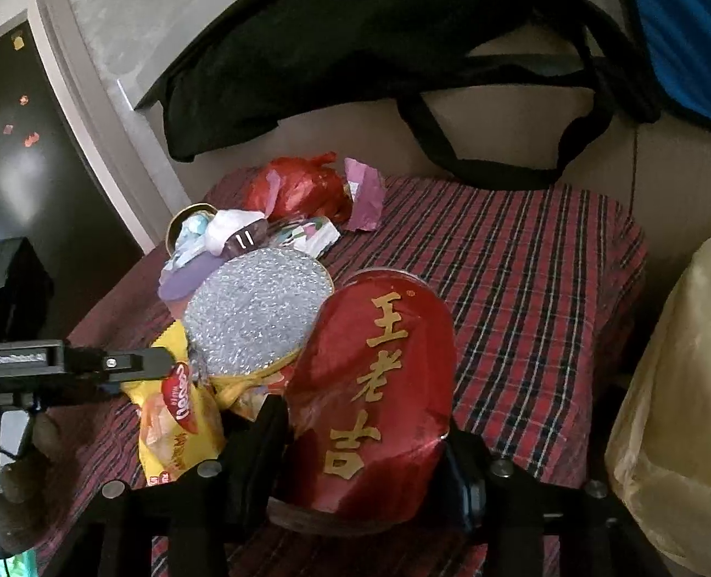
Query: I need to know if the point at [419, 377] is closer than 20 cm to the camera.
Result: Yep
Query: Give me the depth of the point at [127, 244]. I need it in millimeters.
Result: Approximately 1850 mm
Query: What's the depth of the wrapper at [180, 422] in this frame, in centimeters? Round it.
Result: Approximately 14 cm
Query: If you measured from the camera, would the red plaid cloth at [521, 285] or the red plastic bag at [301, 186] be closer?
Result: The red plaid cloth
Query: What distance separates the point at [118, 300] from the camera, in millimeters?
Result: Approximately 391 mm
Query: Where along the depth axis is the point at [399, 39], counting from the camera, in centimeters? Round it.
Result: Approximately 23 cm
